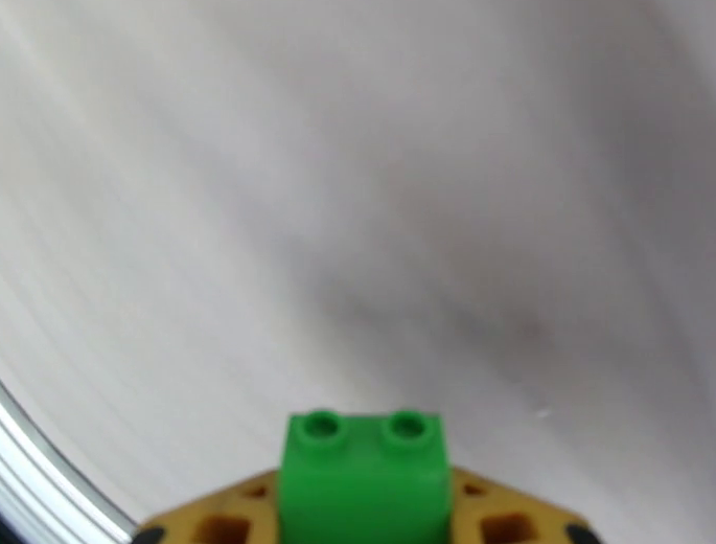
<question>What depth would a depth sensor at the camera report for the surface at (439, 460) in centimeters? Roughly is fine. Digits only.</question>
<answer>7</answer>
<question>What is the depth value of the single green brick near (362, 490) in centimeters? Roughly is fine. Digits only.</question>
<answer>6</answer>
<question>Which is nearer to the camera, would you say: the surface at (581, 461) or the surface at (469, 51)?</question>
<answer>surface at (469, 51)</answer>
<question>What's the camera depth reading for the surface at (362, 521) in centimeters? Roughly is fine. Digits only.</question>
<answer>6</answer>
